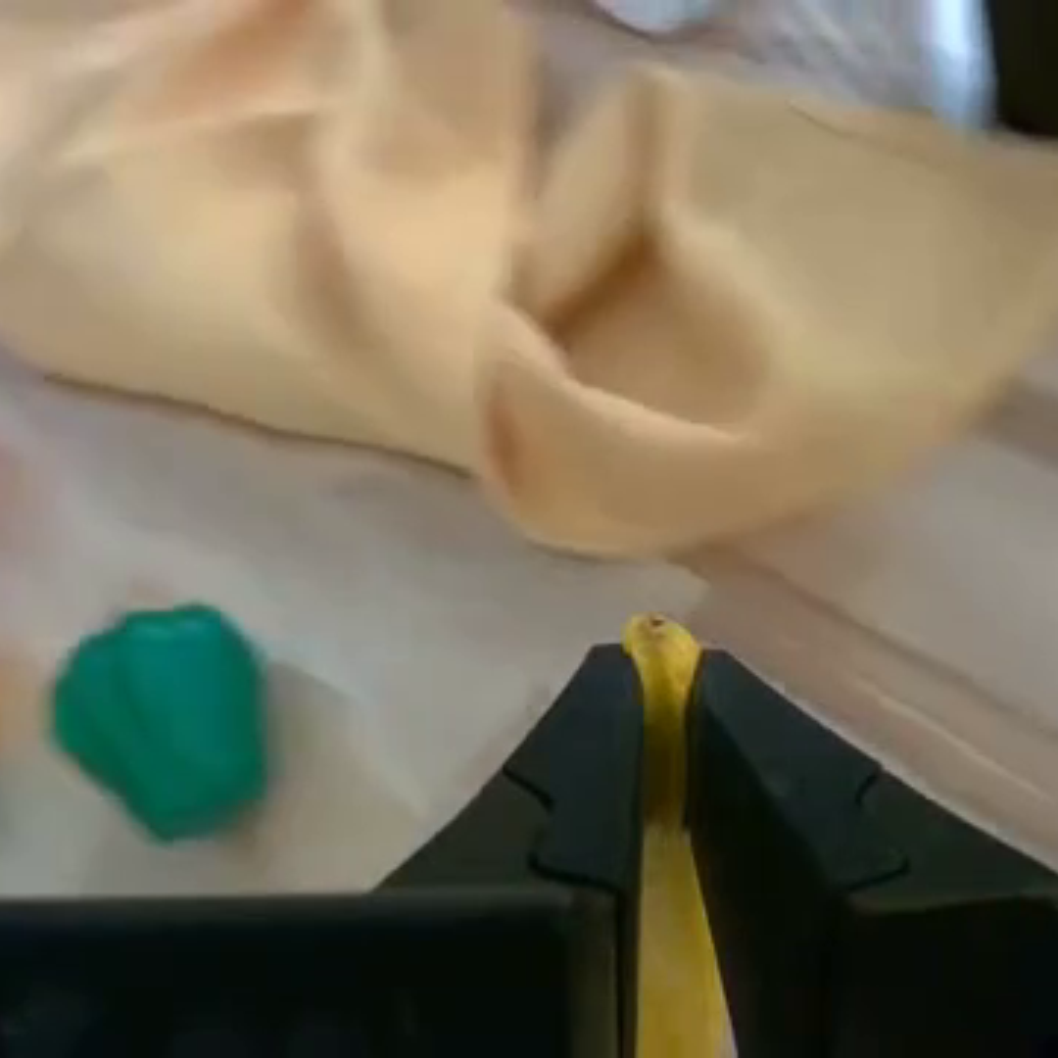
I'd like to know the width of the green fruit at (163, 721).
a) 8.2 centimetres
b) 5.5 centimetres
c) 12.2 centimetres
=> b
